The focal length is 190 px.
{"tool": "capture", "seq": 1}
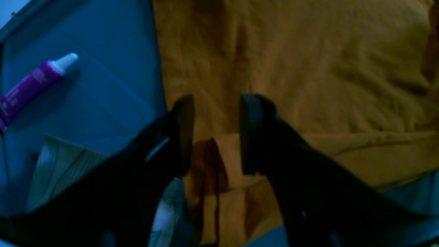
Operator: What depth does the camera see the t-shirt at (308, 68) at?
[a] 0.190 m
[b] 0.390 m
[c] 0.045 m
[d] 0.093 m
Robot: a
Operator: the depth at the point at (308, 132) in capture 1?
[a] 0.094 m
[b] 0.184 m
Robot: b
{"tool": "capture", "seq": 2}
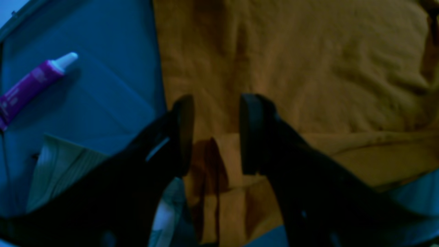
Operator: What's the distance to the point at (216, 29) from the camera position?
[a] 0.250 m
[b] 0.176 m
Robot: b
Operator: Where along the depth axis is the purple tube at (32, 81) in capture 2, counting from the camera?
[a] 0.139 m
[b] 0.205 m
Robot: a
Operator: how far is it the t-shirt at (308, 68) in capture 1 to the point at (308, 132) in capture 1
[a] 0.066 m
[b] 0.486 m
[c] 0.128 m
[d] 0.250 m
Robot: a
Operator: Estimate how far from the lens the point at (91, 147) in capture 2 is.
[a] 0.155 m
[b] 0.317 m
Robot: a
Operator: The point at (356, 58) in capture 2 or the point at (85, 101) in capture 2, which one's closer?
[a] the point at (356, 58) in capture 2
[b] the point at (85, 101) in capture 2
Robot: b
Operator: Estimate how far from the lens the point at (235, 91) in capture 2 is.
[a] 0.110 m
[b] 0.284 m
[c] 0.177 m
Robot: c
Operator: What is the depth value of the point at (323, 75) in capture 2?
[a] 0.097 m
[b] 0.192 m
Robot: b
